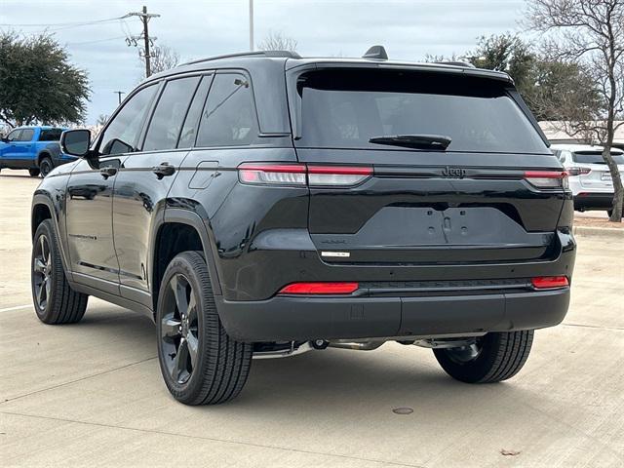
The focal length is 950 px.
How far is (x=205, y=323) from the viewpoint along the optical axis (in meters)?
4.84

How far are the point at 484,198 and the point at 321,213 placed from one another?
874mm

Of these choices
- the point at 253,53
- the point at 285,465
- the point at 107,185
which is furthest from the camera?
the point at 107,185

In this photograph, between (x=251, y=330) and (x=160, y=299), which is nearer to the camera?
(x=251, y=330)

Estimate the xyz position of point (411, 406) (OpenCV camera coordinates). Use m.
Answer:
(0.56, 0.96, 5.31)

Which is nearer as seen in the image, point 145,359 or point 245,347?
point 245,347

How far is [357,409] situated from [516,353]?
107 centimetres

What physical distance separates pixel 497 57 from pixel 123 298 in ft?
181

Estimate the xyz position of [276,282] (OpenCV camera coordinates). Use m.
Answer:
(-0.17, 0.23, 4.49)

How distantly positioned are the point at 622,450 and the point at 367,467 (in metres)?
1.29

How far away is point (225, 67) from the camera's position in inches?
213

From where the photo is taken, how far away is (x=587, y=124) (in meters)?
19.9

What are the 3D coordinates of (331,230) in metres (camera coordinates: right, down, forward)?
(0.09, -0.02, 4.50)

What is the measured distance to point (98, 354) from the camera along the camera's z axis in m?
6.54

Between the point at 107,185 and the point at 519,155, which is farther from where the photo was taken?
the point at 107,185

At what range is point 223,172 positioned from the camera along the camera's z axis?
15.8ft

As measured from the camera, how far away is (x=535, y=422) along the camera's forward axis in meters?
5.02

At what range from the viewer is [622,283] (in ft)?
33.9

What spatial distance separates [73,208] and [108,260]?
0.75m

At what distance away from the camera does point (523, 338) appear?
5578 millimetres

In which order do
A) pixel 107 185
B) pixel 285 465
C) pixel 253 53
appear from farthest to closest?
pixel 107 185, pixel 253 53, pixel 285 465

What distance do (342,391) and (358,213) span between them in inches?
59.3

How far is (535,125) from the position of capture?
5.24 m
